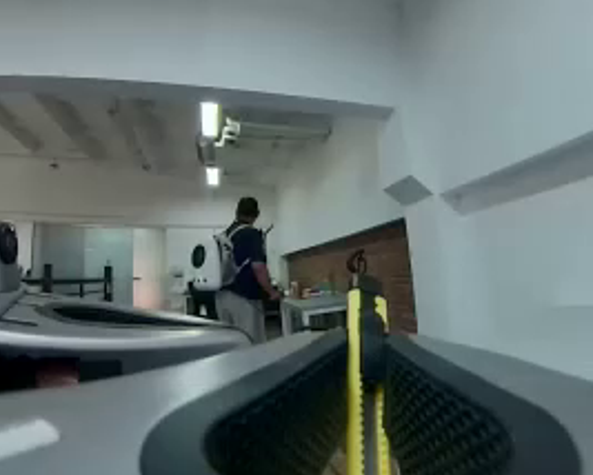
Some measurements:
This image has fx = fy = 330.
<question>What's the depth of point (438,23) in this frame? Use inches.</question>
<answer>70.7 in</answer>
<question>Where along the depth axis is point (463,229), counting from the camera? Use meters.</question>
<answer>2.026 m</answer>
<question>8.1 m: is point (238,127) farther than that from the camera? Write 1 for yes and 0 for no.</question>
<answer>0</answer>
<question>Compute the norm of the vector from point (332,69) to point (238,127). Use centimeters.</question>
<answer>220.5 cm</answer>
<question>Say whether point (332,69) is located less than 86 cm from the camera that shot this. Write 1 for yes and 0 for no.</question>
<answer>0</answer>
